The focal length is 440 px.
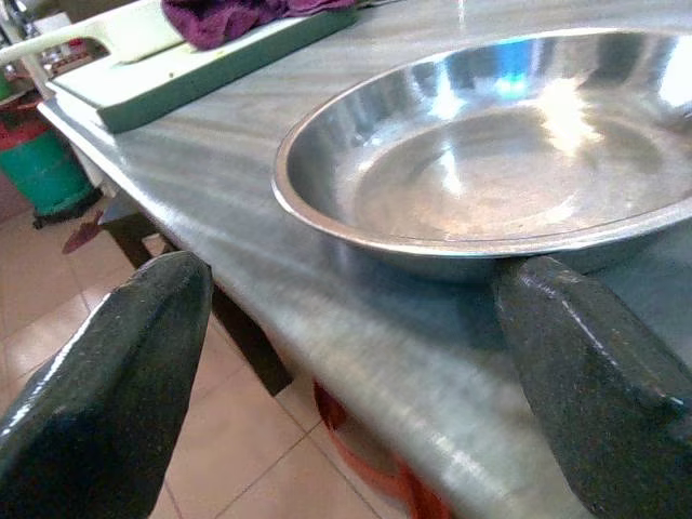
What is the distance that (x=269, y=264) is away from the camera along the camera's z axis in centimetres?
16.1

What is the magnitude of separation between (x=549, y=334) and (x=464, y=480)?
0.034 metres

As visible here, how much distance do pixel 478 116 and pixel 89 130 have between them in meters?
0.387

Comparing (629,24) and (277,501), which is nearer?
(629,24)

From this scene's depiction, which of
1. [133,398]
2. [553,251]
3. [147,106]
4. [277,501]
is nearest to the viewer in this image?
[133,398]

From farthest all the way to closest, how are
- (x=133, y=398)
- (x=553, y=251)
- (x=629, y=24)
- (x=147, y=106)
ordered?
(x=147, y=106)
(x=629, y=24)
(x=553, y=251)
(x=133, y=398)

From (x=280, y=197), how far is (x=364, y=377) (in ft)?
0.206

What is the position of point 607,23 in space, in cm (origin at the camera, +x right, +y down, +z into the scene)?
(16.2, -14.2, 26.6)

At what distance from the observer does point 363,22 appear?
0.464 m

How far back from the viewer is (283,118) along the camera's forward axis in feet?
0.945

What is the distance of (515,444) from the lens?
8.4 centimetres

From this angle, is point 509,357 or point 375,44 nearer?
point 509,357

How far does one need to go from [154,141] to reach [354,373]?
28.8 centimetres

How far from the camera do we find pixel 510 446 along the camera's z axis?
0.278ft

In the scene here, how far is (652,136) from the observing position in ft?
0.511

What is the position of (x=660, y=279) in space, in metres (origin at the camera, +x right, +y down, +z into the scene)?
(0.084, 0.007, 0.115)

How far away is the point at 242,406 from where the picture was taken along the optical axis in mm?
1061

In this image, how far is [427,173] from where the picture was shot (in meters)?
0.179

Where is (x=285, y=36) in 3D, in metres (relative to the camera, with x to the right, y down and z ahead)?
(-0.057, -0.214, 0.426)

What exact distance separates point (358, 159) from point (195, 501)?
95.5 centimetres

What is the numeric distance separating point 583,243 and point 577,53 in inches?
5.30

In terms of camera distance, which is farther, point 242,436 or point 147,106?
point 242,436

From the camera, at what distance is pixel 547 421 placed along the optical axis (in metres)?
0.080
